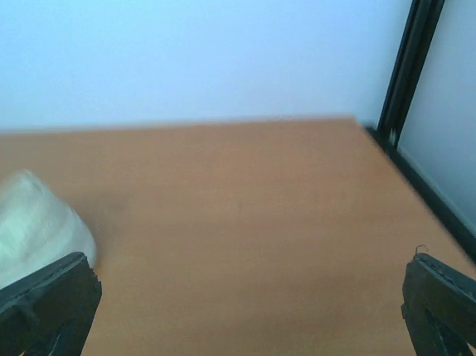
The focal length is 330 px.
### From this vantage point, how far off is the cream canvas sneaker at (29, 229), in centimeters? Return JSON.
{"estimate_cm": 24.8}

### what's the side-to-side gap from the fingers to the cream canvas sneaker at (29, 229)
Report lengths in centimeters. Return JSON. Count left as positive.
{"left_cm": 16.9}

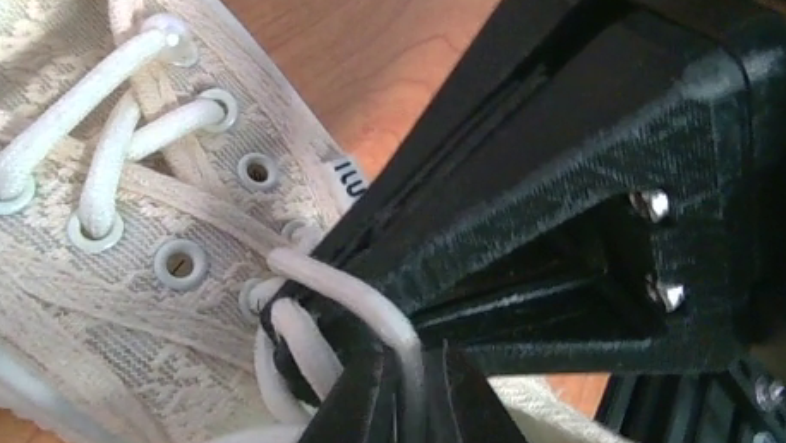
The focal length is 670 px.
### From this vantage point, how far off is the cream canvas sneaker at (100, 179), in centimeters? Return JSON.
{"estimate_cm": 11.2}

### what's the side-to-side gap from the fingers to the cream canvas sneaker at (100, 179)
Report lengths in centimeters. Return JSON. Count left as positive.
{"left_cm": 5.3}

